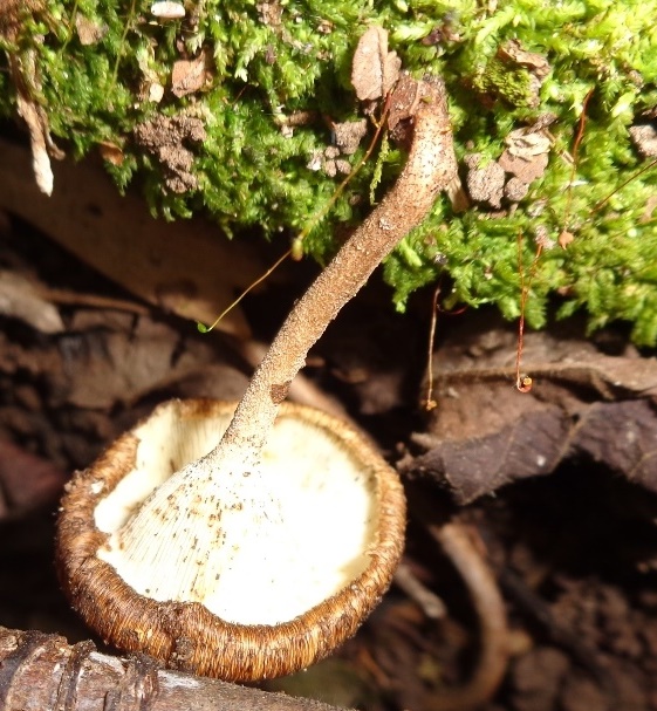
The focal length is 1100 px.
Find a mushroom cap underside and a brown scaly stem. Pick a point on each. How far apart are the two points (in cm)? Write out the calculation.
Mushroom cap underside: pixel (193, 619), depth ~ 9.7 cm
Brown scaly stem: pixel (348, 267), depth ~ 9.7 cm
Difference across the image ~ 3.4 cm
Depth difference = 9.7 - 9.7 = 0.0 cm
Distance = sqrt(difference across the image**2 + depth difference**2) = sqrt(3.4**2 + 0.0**2) = 3.4 cm
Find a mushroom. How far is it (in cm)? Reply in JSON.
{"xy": [245, 492], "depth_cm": 10.6}
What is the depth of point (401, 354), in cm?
13.1
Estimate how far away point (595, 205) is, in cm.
10.1
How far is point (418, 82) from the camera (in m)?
0.093
